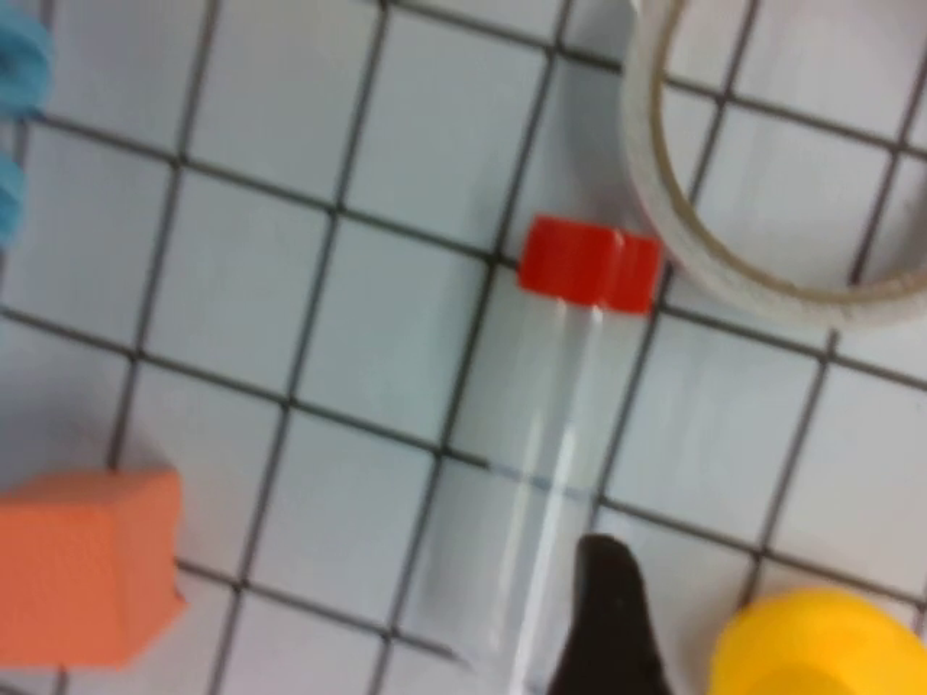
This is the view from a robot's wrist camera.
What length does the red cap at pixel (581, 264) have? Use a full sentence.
Lengthwise, the red cap at pixel (581, 264) comes in at around 0.03 meters.
